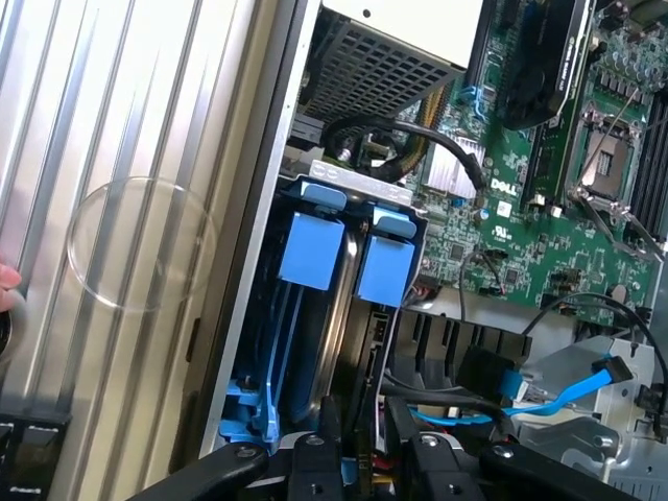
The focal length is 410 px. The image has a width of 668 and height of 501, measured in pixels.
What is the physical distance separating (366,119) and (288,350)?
13.3 centimetres

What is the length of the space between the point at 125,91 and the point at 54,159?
2.59 inches

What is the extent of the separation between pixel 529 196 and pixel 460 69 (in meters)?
0.219

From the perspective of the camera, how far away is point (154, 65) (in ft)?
0.942

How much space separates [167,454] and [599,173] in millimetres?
436

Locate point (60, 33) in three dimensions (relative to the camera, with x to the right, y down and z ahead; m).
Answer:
(-0.181, -0.147, 0.269)

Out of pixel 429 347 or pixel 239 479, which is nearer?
pixel 239 479

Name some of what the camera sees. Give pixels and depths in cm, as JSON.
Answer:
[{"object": "grey power supply", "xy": [386, 63], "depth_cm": 17.2}, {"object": "green motherboard", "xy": [543, 158], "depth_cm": 34.4}, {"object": "disk", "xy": [336, 334], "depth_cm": 17.0}]

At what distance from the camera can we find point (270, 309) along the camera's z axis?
0.185 m

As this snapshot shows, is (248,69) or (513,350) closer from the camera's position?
(513,350)

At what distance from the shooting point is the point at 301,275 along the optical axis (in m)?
0.156

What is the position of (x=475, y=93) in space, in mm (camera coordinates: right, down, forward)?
(111, -126, 317)

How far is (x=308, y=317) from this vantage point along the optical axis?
0.588 ft

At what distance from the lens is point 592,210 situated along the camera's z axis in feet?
1.120

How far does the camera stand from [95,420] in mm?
283

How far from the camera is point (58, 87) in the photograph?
270 mm

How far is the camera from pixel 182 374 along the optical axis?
0.300 metres

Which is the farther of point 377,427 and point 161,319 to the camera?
point 161,319
